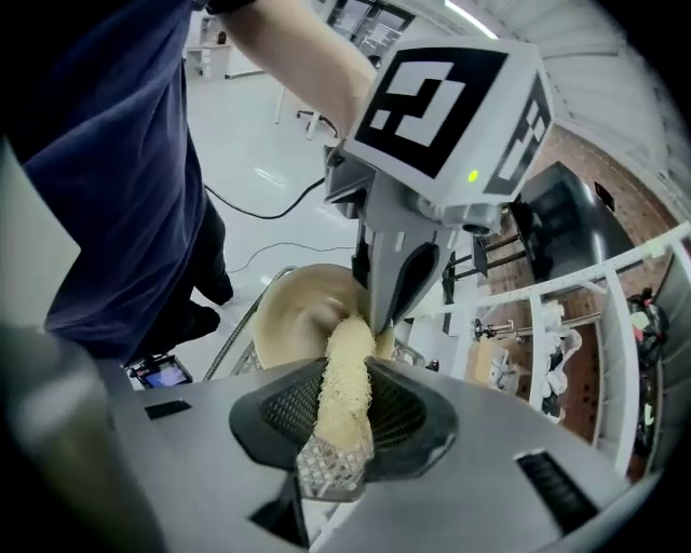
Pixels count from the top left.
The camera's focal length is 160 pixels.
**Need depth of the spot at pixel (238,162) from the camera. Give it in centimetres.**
103 centimetres

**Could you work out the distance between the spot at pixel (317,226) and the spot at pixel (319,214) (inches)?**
4 inches

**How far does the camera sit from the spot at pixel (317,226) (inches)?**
46 inches

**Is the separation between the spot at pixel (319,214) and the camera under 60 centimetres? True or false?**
false

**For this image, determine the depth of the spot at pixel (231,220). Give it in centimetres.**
90 centimetres

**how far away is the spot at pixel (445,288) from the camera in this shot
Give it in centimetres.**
157 centimetres

